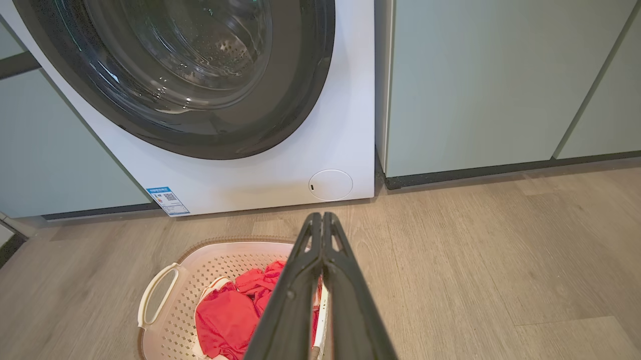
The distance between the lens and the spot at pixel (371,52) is 0.421 metres.
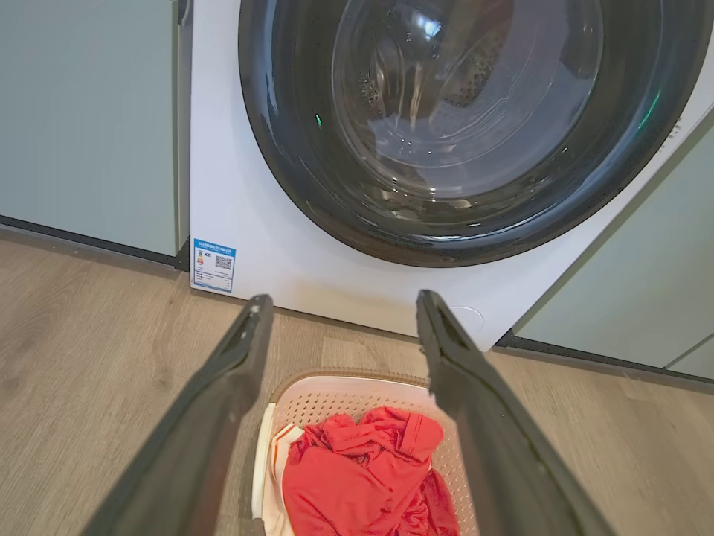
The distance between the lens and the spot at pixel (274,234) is 0.564 metres.
